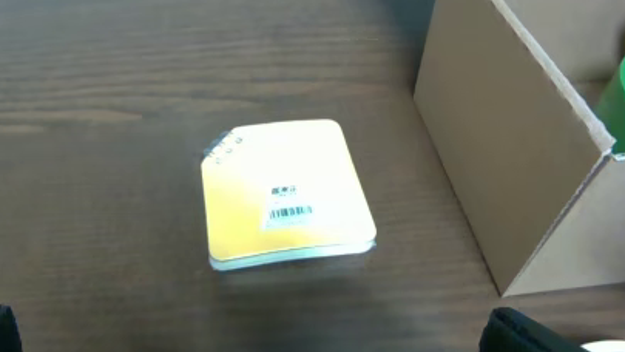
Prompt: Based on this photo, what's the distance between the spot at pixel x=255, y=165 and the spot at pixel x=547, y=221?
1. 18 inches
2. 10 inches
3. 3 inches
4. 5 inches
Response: 4. 5 inches

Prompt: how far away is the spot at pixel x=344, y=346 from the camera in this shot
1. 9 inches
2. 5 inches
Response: 1. 9 inches

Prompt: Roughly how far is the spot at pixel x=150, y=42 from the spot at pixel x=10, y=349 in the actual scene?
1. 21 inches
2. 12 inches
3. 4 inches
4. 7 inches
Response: 2. 12 inches

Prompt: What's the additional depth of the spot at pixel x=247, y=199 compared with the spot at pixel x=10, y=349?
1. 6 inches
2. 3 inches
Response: 1. 6 inches

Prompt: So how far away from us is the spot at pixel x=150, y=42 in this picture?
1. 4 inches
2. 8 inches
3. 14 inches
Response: 3. 14 inches

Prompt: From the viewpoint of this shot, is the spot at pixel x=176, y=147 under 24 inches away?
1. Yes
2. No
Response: 1. Yes

